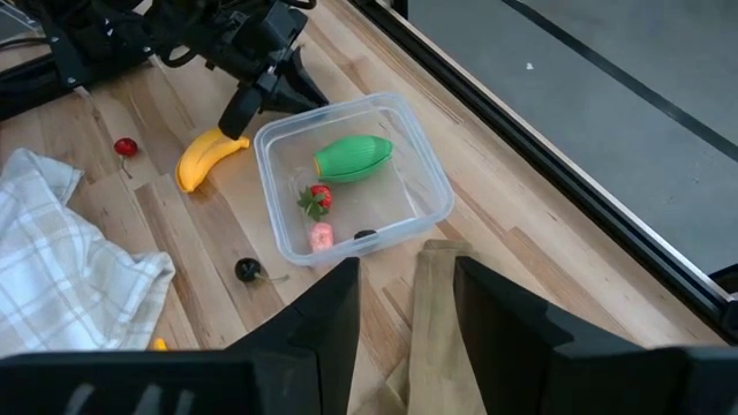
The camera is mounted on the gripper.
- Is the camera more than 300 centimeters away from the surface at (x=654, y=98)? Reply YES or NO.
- NO
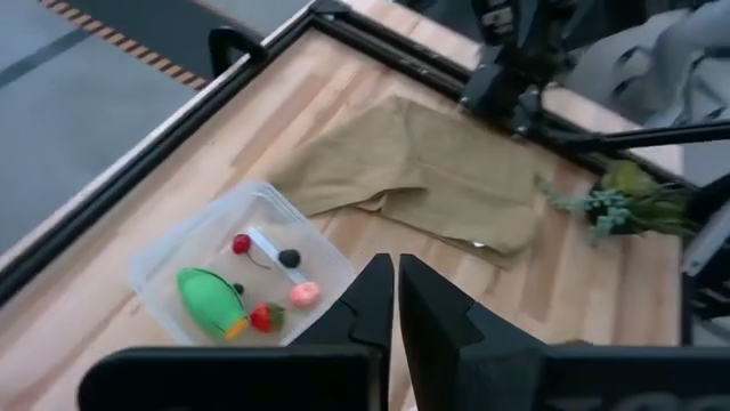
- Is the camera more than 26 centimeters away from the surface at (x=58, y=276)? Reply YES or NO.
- YES
